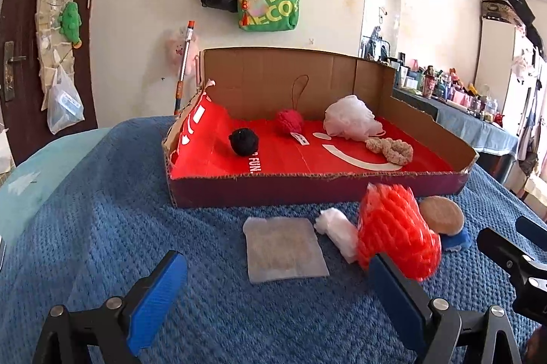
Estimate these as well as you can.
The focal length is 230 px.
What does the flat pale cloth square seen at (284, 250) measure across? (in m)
0.057 metres
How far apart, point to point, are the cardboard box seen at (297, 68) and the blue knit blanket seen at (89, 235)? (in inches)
15.6 inches
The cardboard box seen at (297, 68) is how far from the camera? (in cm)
37.9 centimetres
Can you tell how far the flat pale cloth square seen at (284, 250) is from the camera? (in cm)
17.0 centimetres
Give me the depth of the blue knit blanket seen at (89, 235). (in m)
0.149 metres
